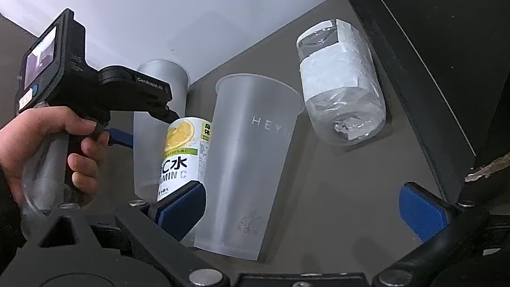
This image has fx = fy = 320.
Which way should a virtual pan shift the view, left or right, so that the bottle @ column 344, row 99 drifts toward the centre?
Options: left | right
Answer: right
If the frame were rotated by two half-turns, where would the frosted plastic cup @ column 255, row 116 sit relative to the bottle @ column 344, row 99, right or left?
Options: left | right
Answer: left
